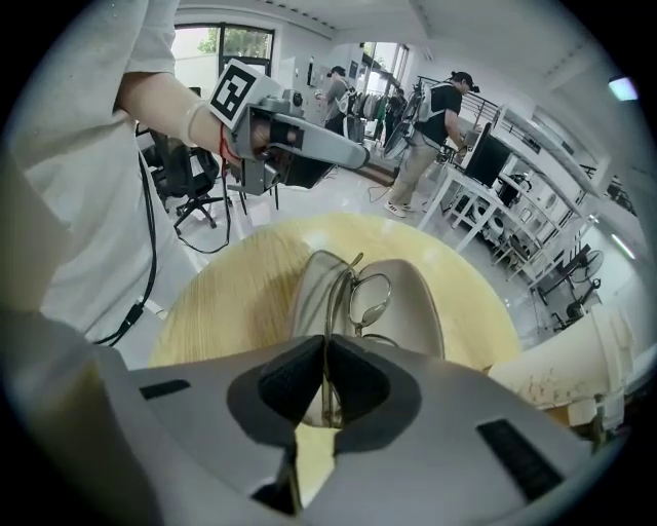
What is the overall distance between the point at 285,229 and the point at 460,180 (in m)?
1.586

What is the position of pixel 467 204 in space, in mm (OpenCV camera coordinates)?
(1908, -762, 1621)

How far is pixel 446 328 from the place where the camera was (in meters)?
0.195

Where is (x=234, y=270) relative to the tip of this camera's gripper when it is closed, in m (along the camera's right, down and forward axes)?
(-0.126, -0.039, 0.096)

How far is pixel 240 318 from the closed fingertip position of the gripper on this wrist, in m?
0.115

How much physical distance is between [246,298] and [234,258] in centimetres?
7.2

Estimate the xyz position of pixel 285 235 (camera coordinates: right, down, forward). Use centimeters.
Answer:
(-7.1, -4.3, 25.7)

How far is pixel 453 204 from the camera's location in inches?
74.36

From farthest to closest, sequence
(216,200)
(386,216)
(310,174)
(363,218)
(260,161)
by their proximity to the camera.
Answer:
(386,216), (216,200), (363,218), (310,174), (260,161)

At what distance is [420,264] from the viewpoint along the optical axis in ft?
0.881

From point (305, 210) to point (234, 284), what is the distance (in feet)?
5.428

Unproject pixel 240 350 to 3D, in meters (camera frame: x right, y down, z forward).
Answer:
(-0.097, 0.100, 0.145)

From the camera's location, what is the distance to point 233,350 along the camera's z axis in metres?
0.144

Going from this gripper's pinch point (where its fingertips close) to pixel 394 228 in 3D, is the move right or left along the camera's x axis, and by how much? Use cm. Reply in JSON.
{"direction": "right", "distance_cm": 15.4}

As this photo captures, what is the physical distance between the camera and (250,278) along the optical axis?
0.654 ft

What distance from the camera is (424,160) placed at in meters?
1.335

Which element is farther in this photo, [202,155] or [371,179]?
[371,179]

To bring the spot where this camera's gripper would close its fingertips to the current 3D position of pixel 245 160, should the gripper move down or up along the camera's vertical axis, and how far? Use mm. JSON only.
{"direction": "up", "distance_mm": 186}

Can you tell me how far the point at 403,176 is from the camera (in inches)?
61.58

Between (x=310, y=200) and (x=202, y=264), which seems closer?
(x=202, y=264)

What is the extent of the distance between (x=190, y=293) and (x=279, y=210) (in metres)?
1.655

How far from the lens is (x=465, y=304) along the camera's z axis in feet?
0.731

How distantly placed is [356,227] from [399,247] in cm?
9.4

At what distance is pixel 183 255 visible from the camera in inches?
43.91

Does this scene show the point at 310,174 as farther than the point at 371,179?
No

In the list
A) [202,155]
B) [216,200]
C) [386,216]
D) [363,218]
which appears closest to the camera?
[363,218]

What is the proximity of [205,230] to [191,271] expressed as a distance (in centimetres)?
48.3
